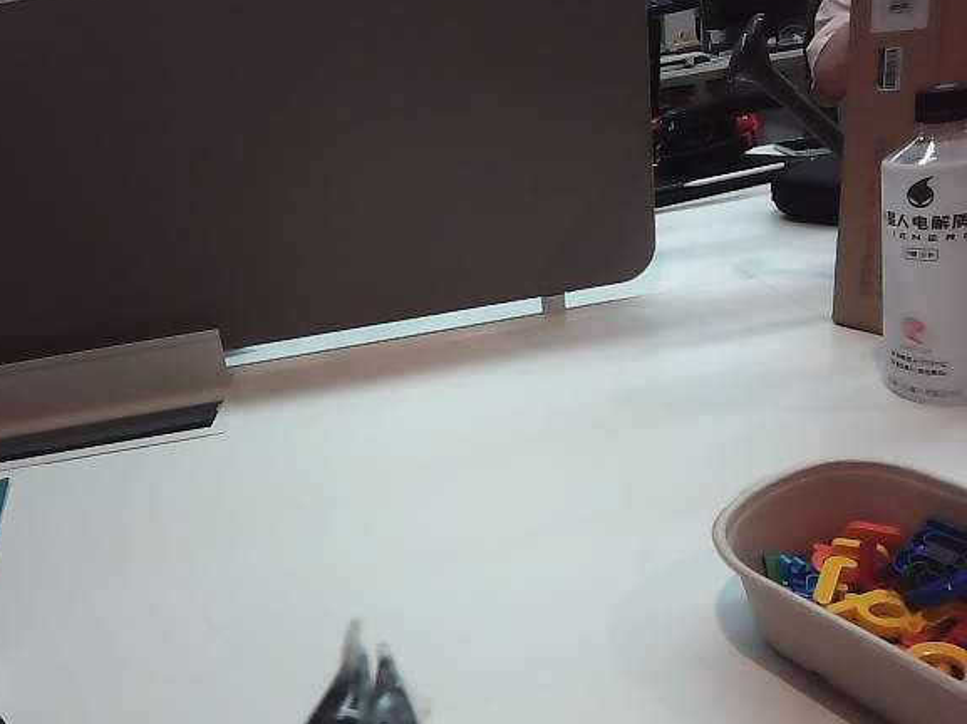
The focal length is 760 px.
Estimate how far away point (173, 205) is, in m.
0.68
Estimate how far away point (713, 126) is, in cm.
114.1
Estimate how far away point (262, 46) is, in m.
0.63
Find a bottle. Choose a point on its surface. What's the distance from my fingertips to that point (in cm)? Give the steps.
Where the fingertips would meet: at (369, 669), depth ≈ 9.6 cm
Bottle: at (924, 250), depth ≈ 44.6 cm
Forward = object depth − fingertip depth = 44.6 − 9.6 = 35.0 cm
Right of the fingertips ≈ 29.1 cm
Down from the fingertips ≈ -10.9 cm
Distance = √(forward² + right² + down²) = √(35.0² + 29.1² + (-10.9)²) = 46.8 cm
